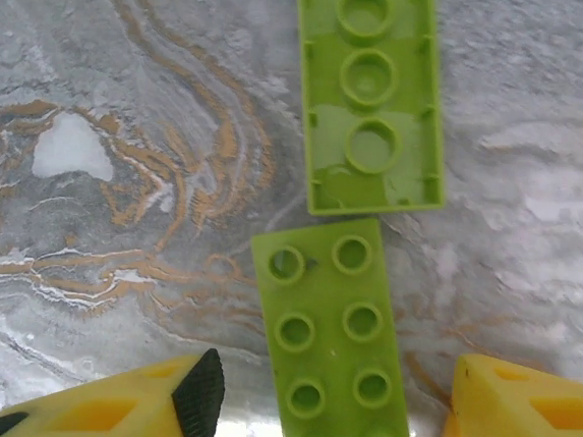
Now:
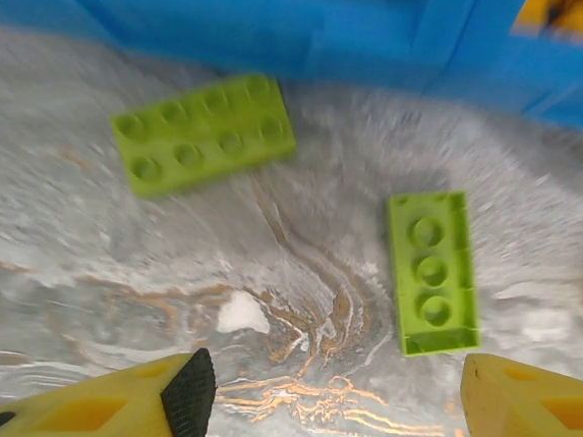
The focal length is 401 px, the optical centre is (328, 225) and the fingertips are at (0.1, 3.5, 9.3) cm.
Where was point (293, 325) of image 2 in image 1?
[150, 170]
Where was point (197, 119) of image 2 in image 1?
out of view
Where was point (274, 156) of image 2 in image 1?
out of view
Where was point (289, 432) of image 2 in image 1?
[140, 336]
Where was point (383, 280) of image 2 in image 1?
[296, 106]
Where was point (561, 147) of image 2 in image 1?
out of view
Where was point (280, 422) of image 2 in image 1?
[126, 320]
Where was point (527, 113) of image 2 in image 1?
out of view
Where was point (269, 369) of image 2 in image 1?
[110, 237]
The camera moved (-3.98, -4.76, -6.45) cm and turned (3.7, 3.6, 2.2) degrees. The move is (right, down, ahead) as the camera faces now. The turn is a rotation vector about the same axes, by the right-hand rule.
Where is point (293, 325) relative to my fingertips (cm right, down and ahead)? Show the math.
Match in image 1: (150, 170)
Lens distortion: small
Without the rotation = (150, 170) rotated by (-3.7, -3.6, -2.2) degrees = (119, 202)
Parallax in x = 119 − 293 = -174 px
Pixels from centre = 119 − 328 = -209 px
Depth = (focal length × move right − pixels from centre × move ahead) / parallax = (401 × (-3.98) − (-209) × (-6.45)) / (-174) = (-1595.98 − 1348.05) / (-174) = -2944.03 / (-174) = 16.9 cm
Right of the camera = (x − centre x) × depth / focal length = (293 − 328) × 16.9 / 401 = -1.5 cm
Down from the camera = (y − centre y) × depth / focal length = (325 − 225) × 16.9 / 401 = 4.2 cm
Offset = (right, down, depth) − fingertips = (-1.5, 4.2, 16.9) − (0.1, 3.5, 9.3) = (-1.6, 0.7, 7.6) cm
Would the fingertips close on that exact spot? no
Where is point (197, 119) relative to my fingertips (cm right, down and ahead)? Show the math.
Match in image 1: out of view, so can't triangulate
Depth by eye ≈ 14.8 cm
Right of the camera = (x − centre x) × depth / focal length = (197 − 328) × 14.8 / 401 = -4.8 cm
Down from the camera = (y − centre y) × depth / focal length = (119 − 225) × 14.8 / 401 = -3.9 cm
Offset = (right, down, depth) − fingertips = (-4.8, -3.9, 14.8) − (0.1, 3.5, 9.3) = (-4.9, -7.4, 5.5) cm
Would the fingertips close on that exact spot? no
